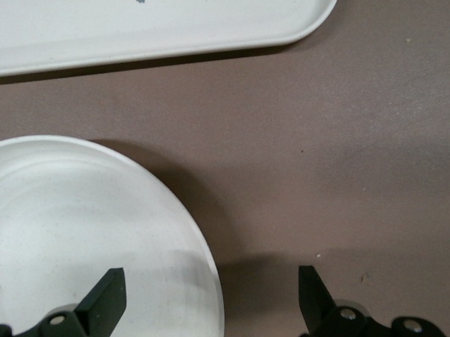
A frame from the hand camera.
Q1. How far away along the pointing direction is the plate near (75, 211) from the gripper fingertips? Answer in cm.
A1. About 2.4cm.

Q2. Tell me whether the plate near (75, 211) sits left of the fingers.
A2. yes

